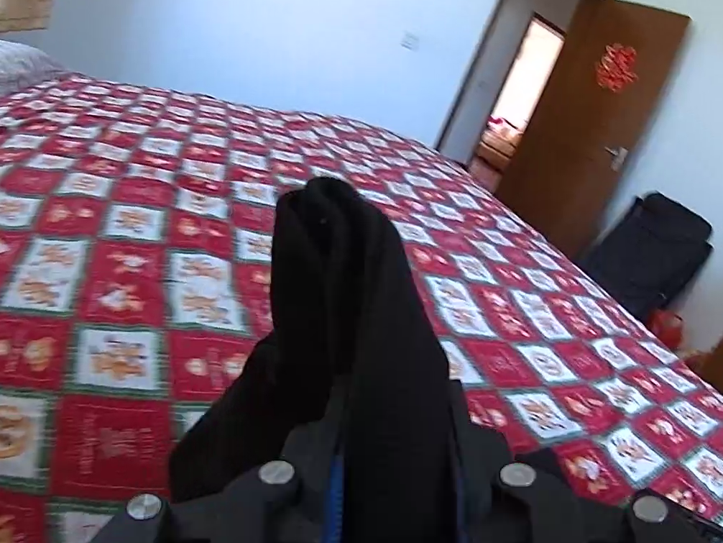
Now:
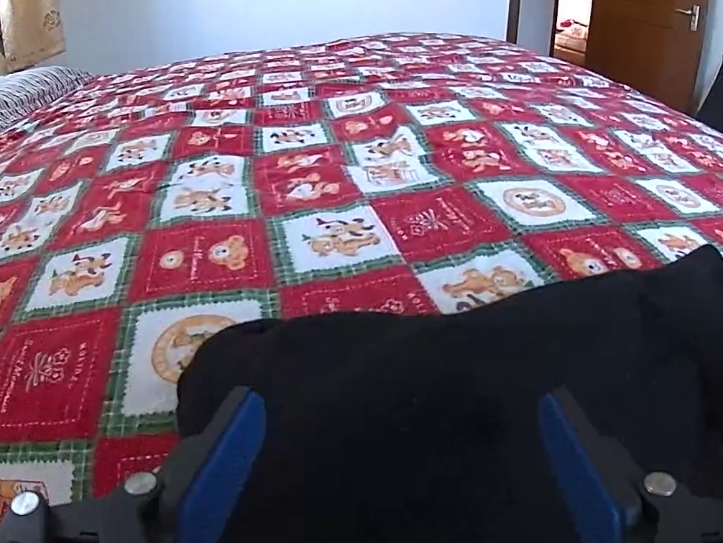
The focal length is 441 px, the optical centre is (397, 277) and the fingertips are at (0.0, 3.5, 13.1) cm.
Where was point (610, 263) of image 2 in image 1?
[485, 421]
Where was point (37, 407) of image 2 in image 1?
[118, 474]
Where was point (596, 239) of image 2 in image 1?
[478, 401]
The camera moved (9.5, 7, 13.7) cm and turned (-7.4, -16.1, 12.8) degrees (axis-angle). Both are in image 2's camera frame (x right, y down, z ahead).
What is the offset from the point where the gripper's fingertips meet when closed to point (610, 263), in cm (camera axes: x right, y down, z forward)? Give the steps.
Same point in image 1: (485, 421)
Lens distortion: too large to triangulate
Depth ≈ 28.3 cm
Right of the camera ≈ 14.9 cm
Down from the camera ≈ -1.0 cm
Offset = (right, down, depth) − fingertips = (14.9, -1.0, 28.3) − (0.0, 3.5, 13.1) = (14.9, -4.5, 15.2) cm
Between the fingers? no
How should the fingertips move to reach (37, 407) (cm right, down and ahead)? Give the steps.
Same point in image 1: (118, 474)
Lens distortion: too large to triangulate
Depth ≈ 16.2 cm
Right of the camera ≈ -18.5 cm
Down from the camera ≈ 6.6 cm
Offset = (right, down, depth) − fingertips = (-18.5, 6.6, 16.2) − (0.0, 3.5, 13.1) = (-18.5, 3.1, 3.1) cm
Between the fingers? no
